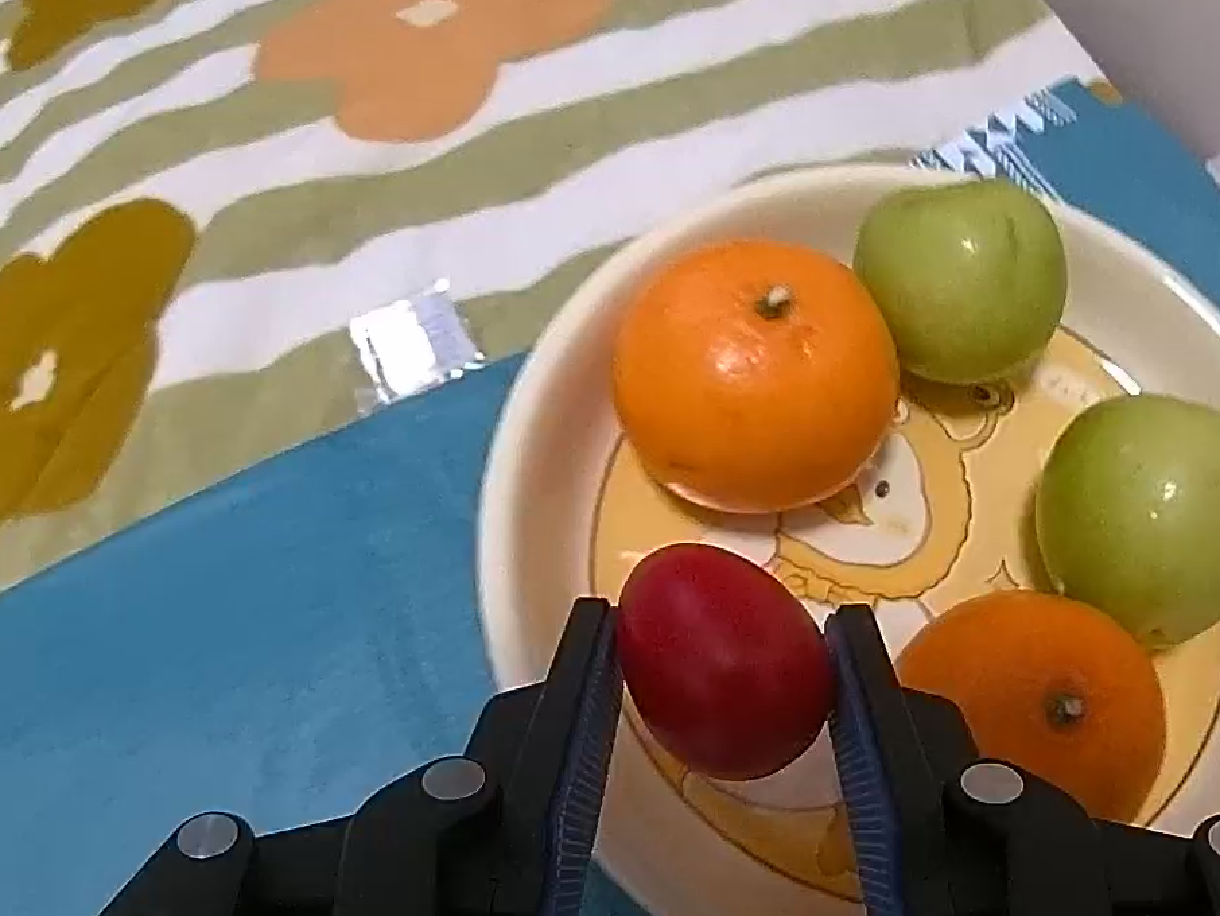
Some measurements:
The width across the small orange fruit at (756,383) works out to 2 in.
In camera coordinates, the flowered quilt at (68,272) has a depth of 17 in.
The breadth of the red fruit at (726,662) is about 1 in.
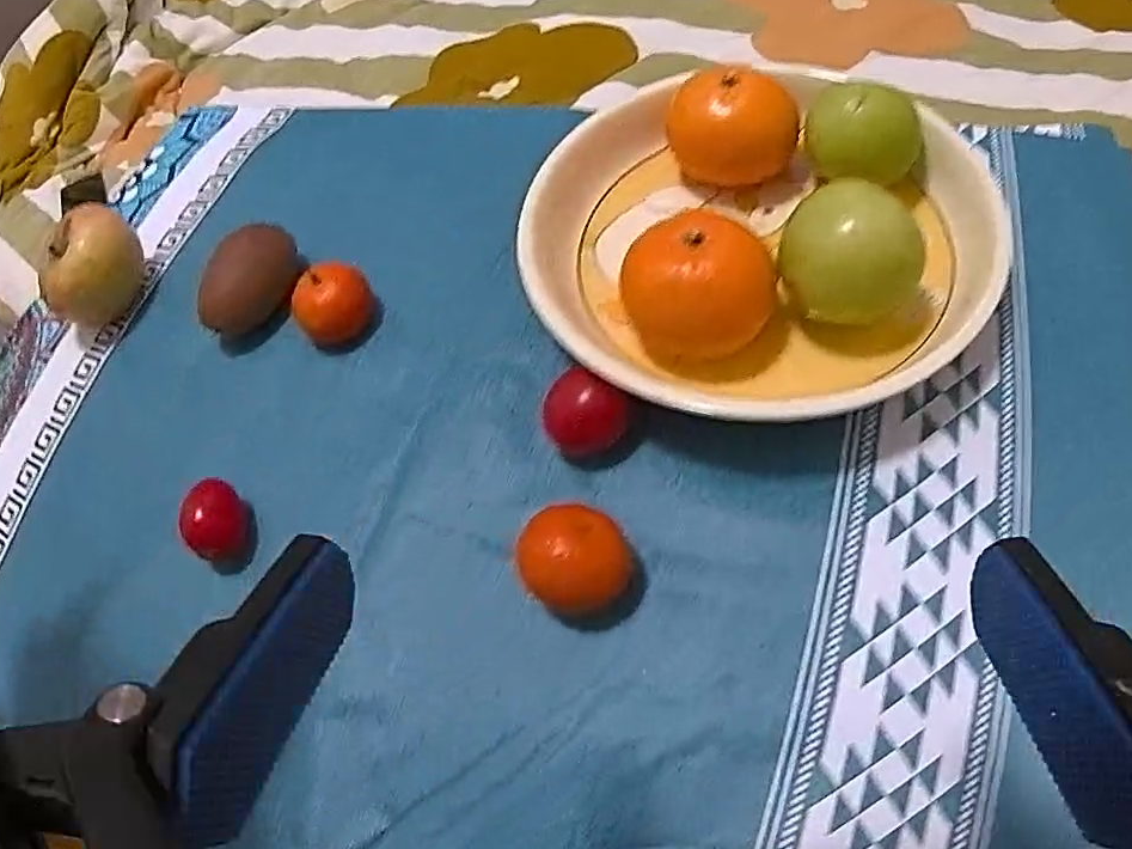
The width across the orange at (732,121) works out to 2 in.
In camera coordinates, the cream plate has a depth of 13 in.
The breadth of the large green apple at (851,250) is about 2 in.
